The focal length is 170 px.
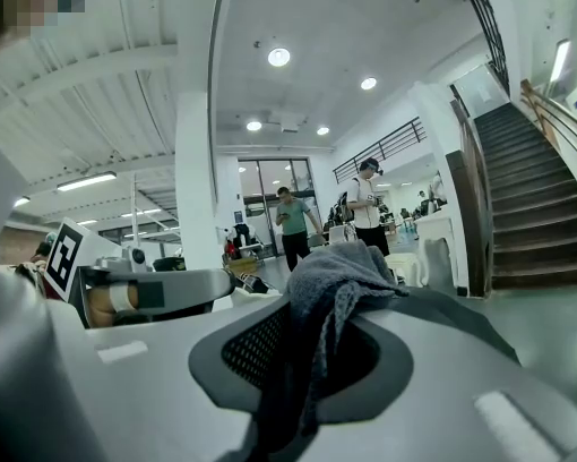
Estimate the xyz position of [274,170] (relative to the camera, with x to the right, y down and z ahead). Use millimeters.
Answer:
(-684, -2762, 7555)

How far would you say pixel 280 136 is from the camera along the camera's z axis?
6865mm

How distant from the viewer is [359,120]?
20.616 feet

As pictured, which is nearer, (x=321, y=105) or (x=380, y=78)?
(x=380, y=78)

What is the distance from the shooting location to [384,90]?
447.8 centimetres

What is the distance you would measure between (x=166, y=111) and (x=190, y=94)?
0.725 meters

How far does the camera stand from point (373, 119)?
549.7 cm

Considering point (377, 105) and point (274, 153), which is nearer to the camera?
point (377, 105)

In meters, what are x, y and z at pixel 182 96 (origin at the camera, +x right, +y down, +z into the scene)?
(-0.994, -1.166, 1.159)

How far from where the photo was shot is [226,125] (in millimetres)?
6019

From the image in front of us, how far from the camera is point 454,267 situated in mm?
1184

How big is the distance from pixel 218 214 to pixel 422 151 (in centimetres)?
737.1

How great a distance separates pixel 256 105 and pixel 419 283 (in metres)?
7.011

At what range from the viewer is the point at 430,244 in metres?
1.556

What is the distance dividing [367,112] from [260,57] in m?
4.833

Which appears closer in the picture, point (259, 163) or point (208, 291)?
point (208, 291)

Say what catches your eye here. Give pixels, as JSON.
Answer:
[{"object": "grey cloth", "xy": [325, 273]}]

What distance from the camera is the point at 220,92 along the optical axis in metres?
4.373
